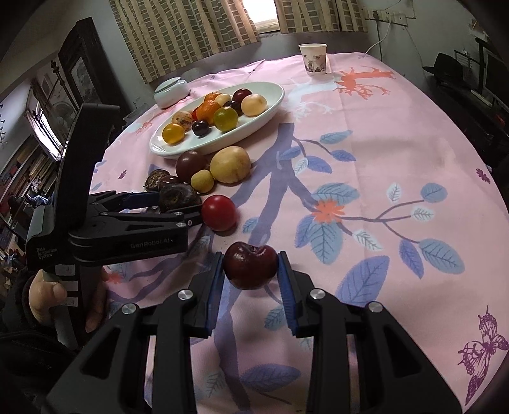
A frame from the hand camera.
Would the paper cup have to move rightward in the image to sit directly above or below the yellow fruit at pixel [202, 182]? no
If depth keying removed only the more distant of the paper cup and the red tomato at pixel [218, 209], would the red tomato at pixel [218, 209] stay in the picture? yes
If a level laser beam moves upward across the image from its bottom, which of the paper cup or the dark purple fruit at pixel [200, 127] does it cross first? the dark purple fruit
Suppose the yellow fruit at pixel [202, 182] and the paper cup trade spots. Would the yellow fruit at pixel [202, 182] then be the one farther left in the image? no
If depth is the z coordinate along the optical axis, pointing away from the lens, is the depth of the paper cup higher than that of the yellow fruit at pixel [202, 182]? yes
